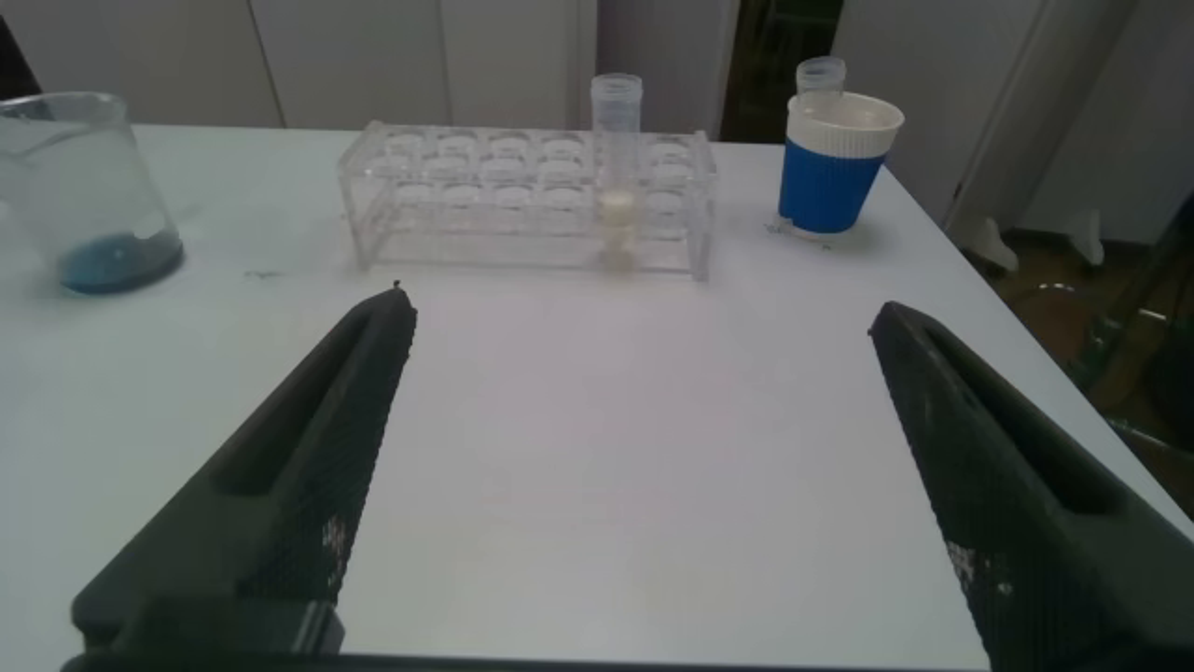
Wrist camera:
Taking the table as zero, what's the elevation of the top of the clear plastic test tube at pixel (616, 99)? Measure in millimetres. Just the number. 116
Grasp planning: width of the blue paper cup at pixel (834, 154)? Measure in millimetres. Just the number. 64
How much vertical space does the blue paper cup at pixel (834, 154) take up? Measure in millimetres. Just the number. 89
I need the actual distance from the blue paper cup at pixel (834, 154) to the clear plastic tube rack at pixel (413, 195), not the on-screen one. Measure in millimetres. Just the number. 282
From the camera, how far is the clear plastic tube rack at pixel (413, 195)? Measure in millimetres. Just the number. 395
